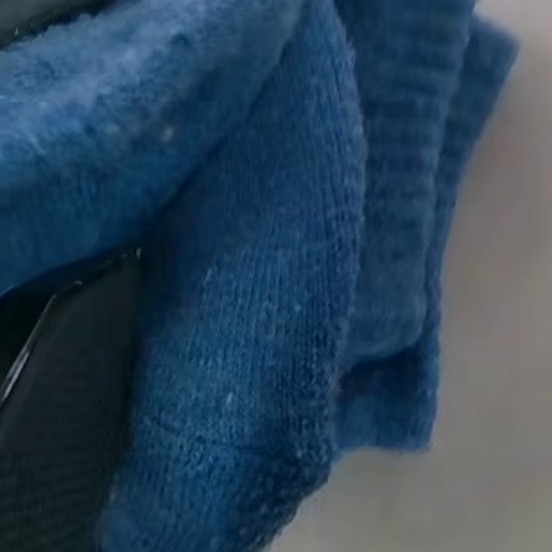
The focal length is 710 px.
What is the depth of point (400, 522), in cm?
10.1
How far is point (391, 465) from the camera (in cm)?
10.6
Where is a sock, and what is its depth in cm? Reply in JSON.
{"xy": [241, 233], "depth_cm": 9.0}
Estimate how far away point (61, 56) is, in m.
0.085
